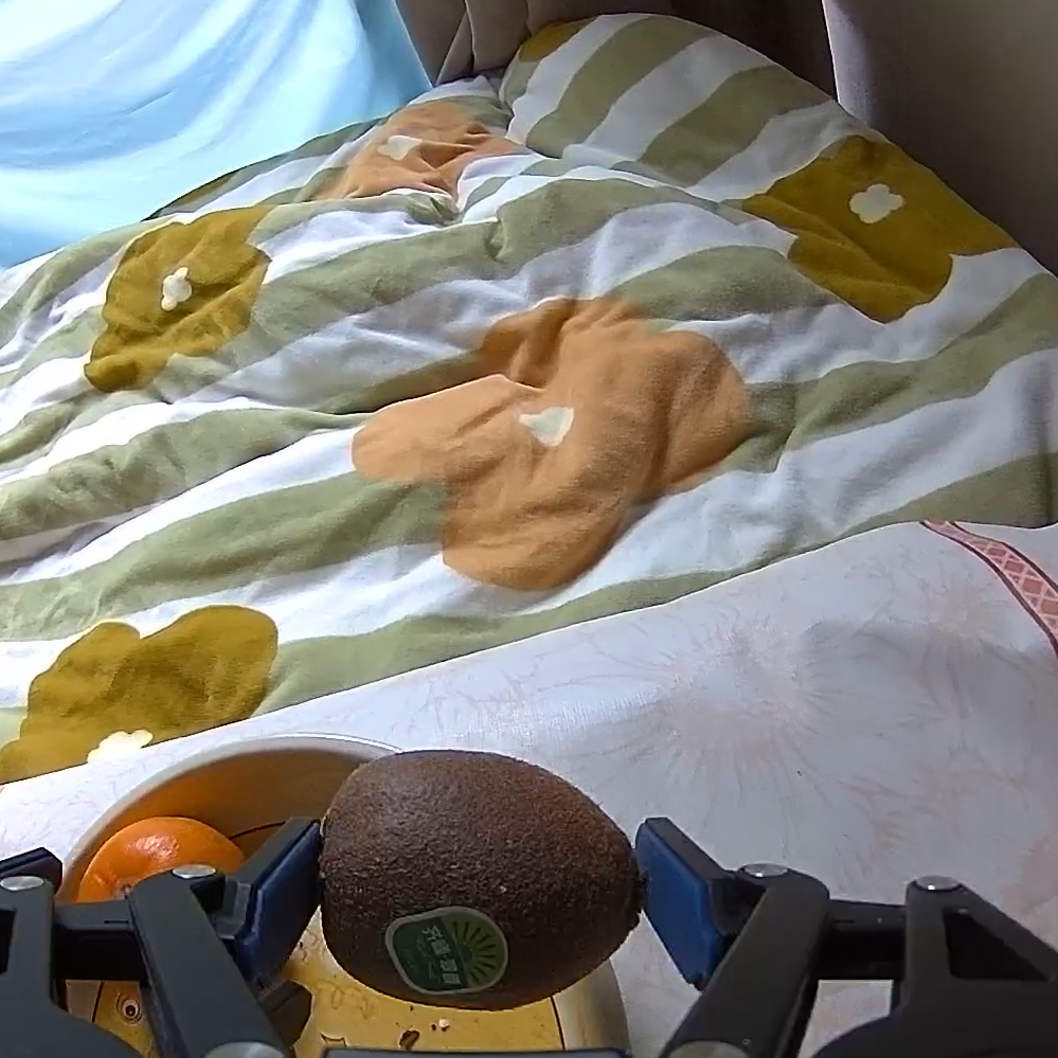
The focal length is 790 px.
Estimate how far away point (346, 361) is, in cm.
62.0
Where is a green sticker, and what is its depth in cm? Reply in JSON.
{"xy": [441, 949], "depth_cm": 11.6}
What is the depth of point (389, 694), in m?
0.289
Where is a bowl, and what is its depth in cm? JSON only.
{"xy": [240, 787], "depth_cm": 23.1}
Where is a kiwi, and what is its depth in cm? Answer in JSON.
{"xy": [476, 882], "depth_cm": 11.5}
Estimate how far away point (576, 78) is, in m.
0.725
